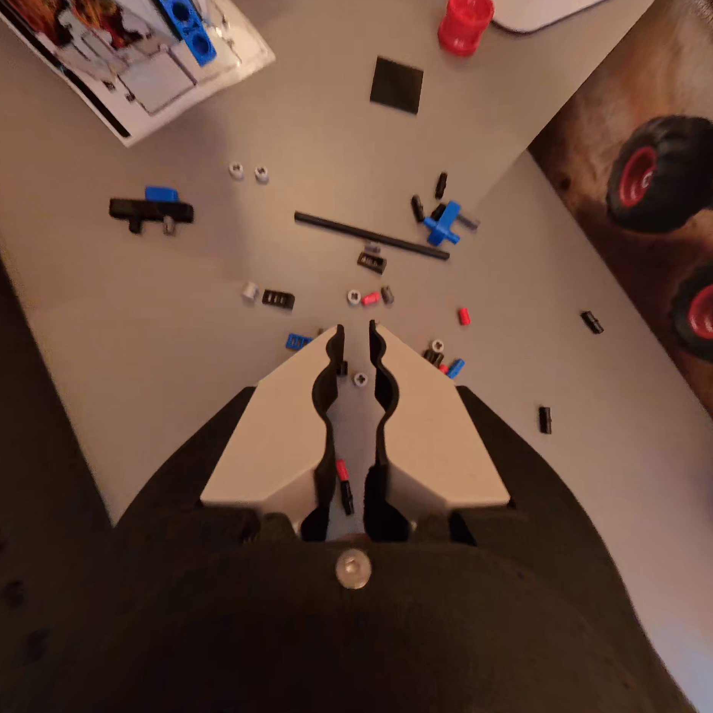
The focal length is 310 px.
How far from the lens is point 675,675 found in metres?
0.176

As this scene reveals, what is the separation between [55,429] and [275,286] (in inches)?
4.73

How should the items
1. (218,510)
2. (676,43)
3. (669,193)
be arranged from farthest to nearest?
1. (669,193)
2. (676,43)
3. (218,510)

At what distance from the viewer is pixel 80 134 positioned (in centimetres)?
16.5

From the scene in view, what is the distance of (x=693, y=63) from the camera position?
133 mm

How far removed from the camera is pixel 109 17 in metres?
0.174

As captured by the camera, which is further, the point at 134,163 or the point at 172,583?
the point at 134,163

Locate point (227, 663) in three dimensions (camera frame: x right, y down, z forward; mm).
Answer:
(-17, 40, 40)

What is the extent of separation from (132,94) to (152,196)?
6.6 centimetres

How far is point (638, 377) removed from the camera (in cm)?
20.1

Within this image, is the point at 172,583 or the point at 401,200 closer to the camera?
the point at 172,583

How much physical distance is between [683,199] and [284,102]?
22.8 cm

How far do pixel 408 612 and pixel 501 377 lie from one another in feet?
0.540

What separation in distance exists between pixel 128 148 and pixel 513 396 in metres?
0.260

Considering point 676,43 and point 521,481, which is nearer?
point 521,481

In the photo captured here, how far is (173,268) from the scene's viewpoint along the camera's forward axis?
0.537 ft

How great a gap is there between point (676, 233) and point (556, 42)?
181mm

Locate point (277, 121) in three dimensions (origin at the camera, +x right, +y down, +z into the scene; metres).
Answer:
(-0.048, -0.142, 0.185)

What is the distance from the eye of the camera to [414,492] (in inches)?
2.67

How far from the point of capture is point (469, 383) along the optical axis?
182 mm

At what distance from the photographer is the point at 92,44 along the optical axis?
0.562 feet

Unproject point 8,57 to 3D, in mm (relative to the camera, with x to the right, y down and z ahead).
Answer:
(-185, -159, 164)

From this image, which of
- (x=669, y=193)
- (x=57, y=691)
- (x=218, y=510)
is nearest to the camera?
(x=57, y=691)
